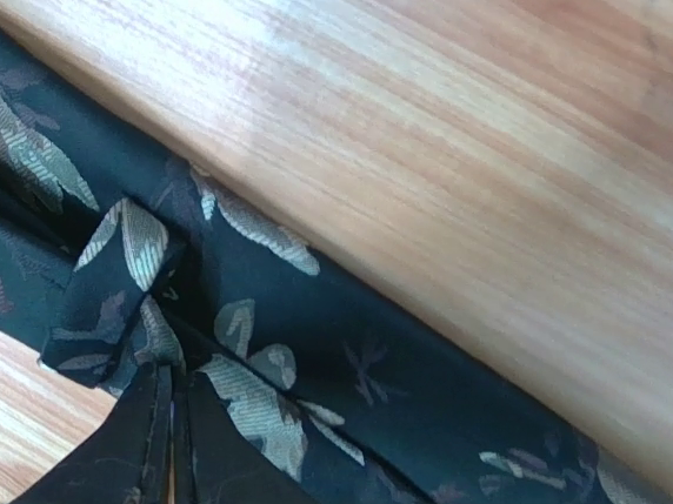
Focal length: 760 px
The surface at [464, 418] and the surface at [121, 126]: distance?
a) 7.8 centimeters
b) 11.6 centimeters
Answer: a
Tell me the distance between the surface at [193, 101] and the surface at [285, 2].
a) 4.2 centimeters
b) 2.4 centimeters
Answer: b
From where this photo was taken, how far away is the surface at [464, 418]?
a) 4.7 centimeters
b) 2.7 centimeters
c) 7.9 centimeters
d) 13.5 centimeters
Answer: d
depth of the surface at [155, 482]
a) 8.6 centimeters
b) 17.5 centimeters
Answer: a
how far apart the surface at [93, 468] and the surface at [411, 115]
a) 3.7 centimeters
b) 6.7 centimeters
Answer: b
The surface at [411, 115] or the surface at [93, 468]: which one is farther away from the camera?
a) the surface at [93, 468]
b) the surface at [411, 115]
Answer: b
For this image, is the surface at [121, 126] less than 8 centimeters away from the camera?
a) Yes
b) No
Answer: b
